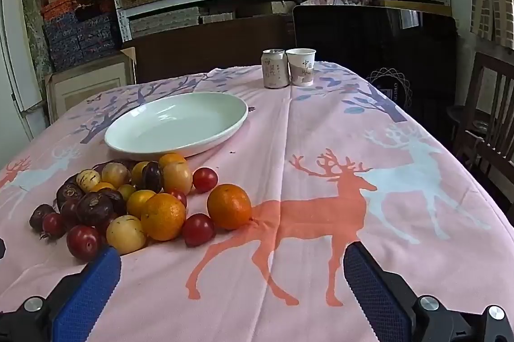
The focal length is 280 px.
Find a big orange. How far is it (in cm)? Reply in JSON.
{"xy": [228, 203], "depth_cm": 25.9}
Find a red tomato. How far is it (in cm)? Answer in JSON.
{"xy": [198, 229], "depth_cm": 25.5}
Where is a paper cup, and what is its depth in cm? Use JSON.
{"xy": [300, 59], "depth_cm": 59.6}
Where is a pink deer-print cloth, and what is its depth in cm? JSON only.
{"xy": [245, 335], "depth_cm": 16.9}
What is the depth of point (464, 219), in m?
0.210
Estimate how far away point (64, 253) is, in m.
0.266
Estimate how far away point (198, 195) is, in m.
0.330
